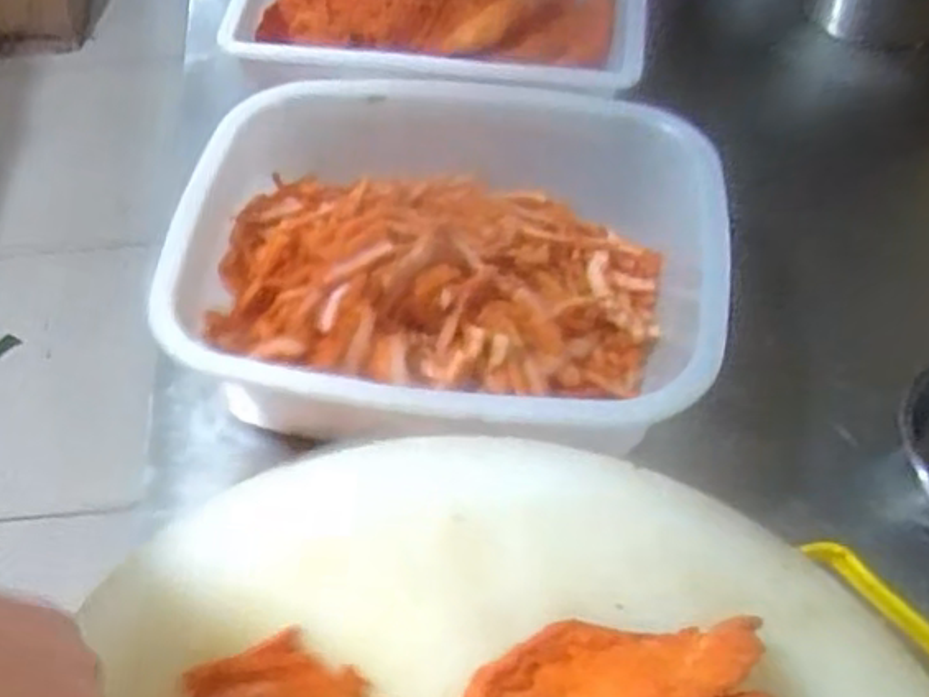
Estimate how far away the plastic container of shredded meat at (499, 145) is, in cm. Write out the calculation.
Endpoints: (159, 254), (730, 279)
Physical size ~ 36.6 cm
Size in pixels = sqrt((730 - 159)**2 + (279 - 254)**2) = 572 px
Focal length ~ 940 px
Distance = focal length * physical size / size in pixels = 940 * 36.6 / 572 = 60.1 cm
